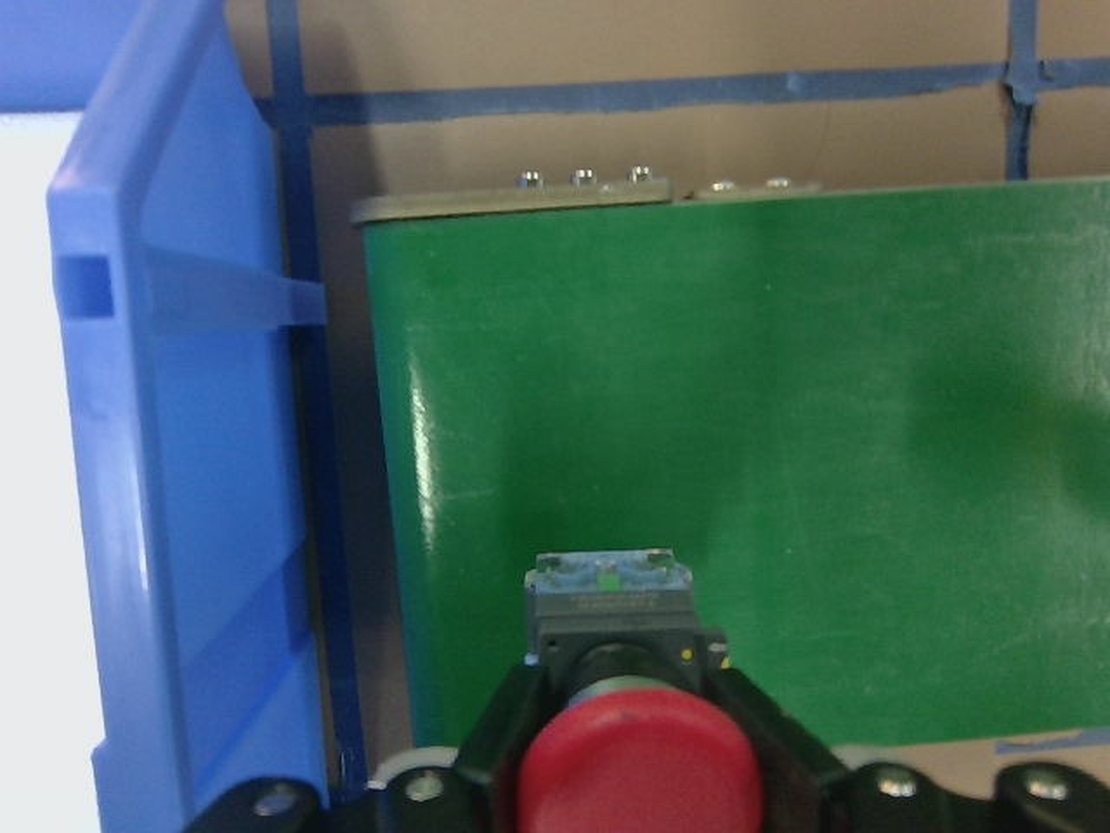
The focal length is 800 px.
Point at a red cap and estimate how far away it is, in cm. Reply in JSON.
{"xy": [642, 764], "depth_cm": 11.8}
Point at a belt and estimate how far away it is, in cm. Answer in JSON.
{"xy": [781, 436], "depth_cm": 21.1}
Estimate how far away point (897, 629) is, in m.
0.22
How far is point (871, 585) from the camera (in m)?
0.22
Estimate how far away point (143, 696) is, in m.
0.14
